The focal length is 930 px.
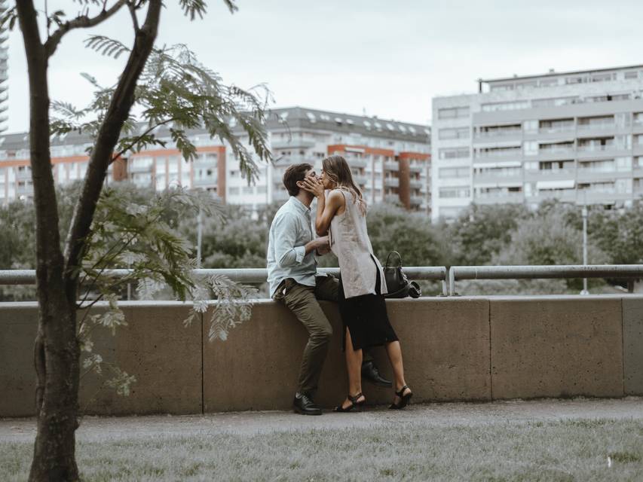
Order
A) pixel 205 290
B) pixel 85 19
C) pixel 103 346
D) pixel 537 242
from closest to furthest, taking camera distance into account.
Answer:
pixel 85 19 < pixel 205 290 < pixel 103 346 < pixel 537 242

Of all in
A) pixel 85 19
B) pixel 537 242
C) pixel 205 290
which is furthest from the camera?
pixel 537 242

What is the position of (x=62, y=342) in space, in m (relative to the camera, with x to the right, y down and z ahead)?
(-1.22, 0.48, 4.37)

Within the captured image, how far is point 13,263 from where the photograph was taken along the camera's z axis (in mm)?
74986

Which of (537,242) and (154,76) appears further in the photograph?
(537,242)

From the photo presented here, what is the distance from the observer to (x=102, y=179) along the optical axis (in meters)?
4.40

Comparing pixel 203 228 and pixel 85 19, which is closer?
pixel 85 19

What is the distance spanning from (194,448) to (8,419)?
2.21 metres

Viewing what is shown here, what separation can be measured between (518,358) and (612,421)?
56.1 inches

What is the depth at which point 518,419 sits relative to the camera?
23.3 ft

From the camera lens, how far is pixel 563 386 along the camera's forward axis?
8.01m

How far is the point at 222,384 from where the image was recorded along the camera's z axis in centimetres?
757

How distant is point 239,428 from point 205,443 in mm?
954

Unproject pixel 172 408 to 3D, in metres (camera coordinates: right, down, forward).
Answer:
(-1.19, 1.34, 7.47)

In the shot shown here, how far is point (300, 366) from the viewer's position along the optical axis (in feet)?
25.2

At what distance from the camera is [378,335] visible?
744 cm

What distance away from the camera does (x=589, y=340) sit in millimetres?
8083

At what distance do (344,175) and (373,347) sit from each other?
1.48 meters

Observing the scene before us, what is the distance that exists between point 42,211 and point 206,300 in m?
1.60

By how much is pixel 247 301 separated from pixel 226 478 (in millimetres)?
1056

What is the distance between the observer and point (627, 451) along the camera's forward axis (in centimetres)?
551

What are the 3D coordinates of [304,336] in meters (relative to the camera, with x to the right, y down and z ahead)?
(-0.14, 0.79, 7.71)

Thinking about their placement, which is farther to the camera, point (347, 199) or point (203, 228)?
point (203, 228)
